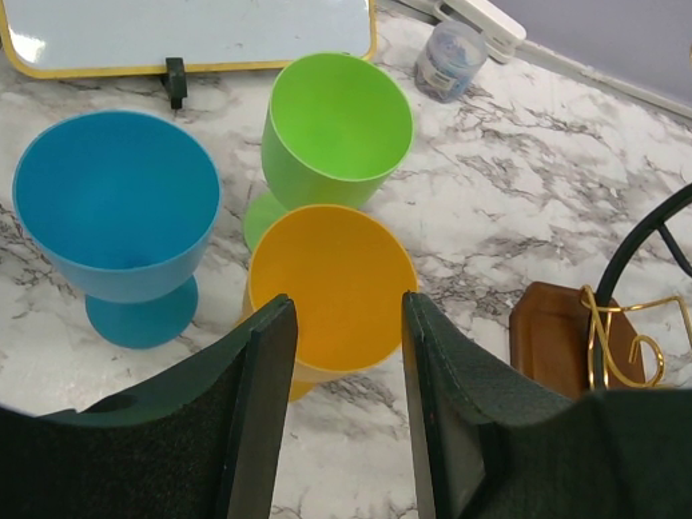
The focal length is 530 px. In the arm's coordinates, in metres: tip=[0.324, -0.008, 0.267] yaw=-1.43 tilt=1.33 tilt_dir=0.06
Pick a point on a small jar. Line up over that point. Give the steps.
Small jar: at (453, 55)
Going straight down, the gripper lands at: (243, 412)
Error right in the picture: about 0.156 m
Error up in the picture: about 0.324 m
Picture right, in the arm's axes = (cos(yaw), sin(yaw)) = (cos(-1.43), sin(-1.43)) = (0.140, -0.990)
Picture up, in the arm's axes = (-sin(yaw), cos(yaw)) = (0.990, 0.140)
Move = error right * picture right + error up * picture up = 0.156 * (0.140, -0.990) + 0.324 * (0.990, 0.140) = (0.343, -0.109) m
Target = tip + move = (0.324, -0.008) + (0.343, -0.109) = (0.667, -0.117) m
Distance to move = sqrt(0.343^2 + (-0.109)^2) = 0.360 m
Lined up before moving (within 0.02 m)? 0.360 >= 0.02, so no
